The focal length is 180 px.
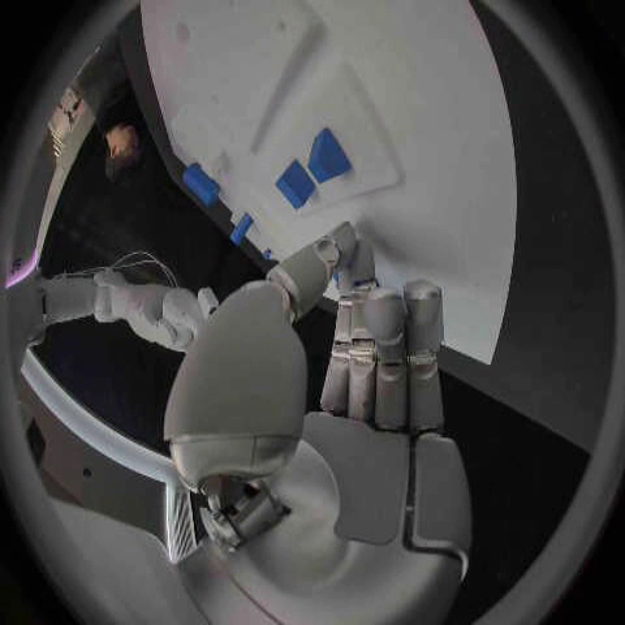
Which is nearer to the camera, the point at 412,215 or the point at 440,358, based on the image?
the point at 412,215

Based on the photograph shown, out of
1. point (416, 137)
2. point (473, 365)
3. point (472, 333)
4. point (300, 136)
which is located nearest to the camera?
point (416, 137)

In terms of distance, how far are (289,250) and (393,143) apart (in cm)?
21.2

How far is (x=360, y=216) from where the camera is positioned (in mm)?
119

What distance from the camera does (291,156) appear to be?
0.103 m

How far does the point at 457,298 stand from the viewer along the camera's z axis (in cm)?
10.9

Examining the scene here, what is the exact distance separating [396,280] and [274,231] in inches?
6.39

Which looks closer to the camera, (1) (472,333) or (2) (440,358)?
(1) (472,333)

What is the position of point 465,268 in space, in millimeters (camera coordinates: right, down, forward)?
(94, -22, 86)

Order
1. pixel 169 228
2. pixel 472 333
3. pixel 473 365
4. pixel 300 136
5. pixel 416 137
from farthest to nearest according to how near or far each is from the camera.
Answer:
1. pixel 169 228
2. pixel 473 365
3. pixel 472 333
4. pixel 300 136
5. pixel 416 137

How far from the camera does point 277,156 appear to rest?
11.2cm

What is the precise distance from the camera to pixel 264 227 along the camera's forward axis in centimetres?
22.6

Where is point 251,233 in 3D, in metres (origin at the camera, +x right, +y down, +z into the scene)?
(-0.114, -0.114, 0.295)

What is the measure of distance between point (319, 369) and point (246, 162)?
724 millimetres

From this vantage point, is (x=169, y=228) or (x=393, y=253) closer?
(x=393, y=253)

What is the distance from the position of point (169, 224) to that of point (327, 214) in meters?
1.007

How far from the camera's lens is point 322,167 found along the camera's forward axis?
0.240 feet

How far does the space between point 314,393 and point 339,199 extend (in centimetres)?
72.2

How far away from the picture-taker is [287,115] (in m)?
0.079

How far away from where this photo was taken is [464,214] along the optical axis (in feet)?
0.212

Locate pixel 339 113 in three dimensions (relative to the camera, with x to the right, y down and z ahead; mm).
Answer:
(11, -73, 62)

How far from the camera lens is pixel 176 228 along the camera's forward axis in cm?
73.0

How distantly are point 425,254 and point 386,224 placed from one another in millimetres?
31
